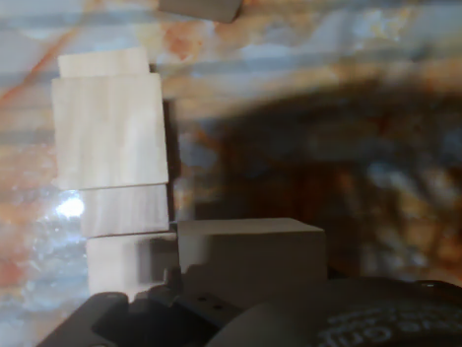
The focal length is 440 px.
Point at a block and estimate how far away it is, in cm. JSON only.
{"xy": [109, 125], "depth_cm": 23.8}
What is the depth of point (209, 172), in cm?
35.7
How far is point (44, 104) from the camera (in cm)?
35.0
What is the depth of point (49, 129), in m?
0.350
